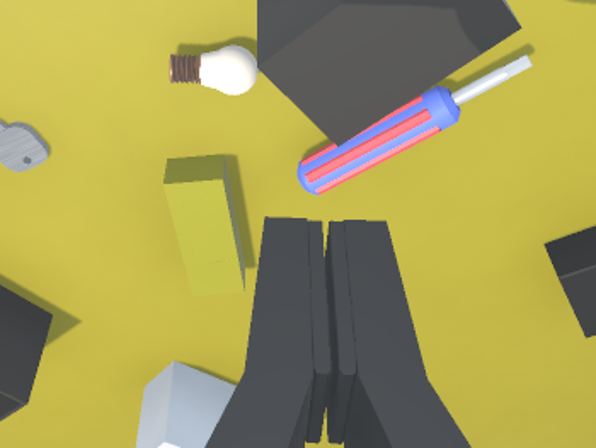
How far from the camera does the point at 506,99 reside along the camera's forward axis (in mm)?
299

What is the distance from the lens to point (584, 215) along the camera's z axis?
34.9cm

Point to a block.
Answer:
[377,7]

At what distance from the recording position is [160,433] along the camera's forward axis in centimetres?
39.2

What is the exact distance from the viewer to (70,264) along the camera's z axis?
0.360m

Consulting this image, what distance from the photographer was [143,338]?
405 millimetres

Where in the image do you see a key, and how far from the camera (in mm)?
[7, 137], 297 mm

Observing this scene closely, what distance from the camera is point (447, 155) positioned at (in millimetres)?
319

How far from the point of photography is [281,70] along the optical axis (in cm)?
21.5

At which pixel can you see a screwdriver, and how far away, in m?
[395, 132], 0.287 m

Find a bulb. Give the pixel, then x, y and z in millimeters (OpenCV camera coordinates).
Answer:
[217, 70], at (-31, -59, 264)
